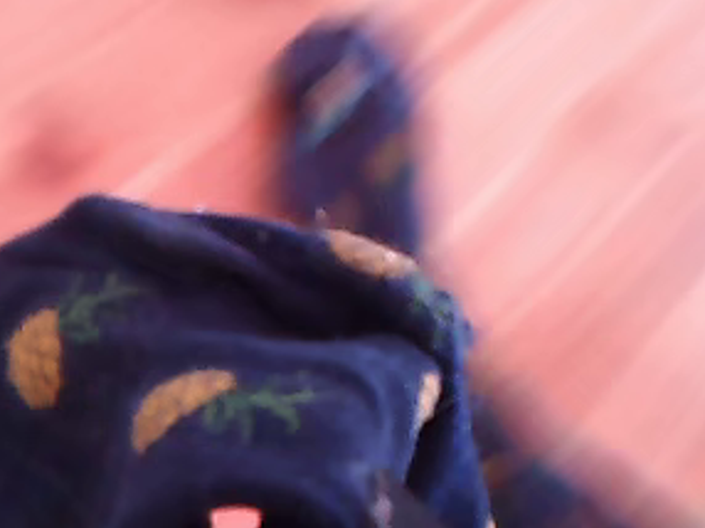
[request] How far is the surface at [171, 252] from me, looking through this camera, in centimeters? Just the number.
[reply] 14.1
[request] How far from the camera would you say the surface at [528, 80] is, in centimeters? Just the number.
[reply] 53.5
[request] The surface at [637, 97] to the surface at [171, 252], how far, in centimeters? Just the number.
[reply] 46.7
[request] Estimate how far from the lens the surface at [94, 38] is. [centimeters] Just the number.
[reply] 42.5
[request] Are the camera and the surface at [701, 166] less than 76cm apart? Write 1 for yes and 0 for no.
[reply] 1
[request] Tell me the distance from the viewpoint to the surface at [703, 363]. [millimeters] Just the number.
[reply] 529
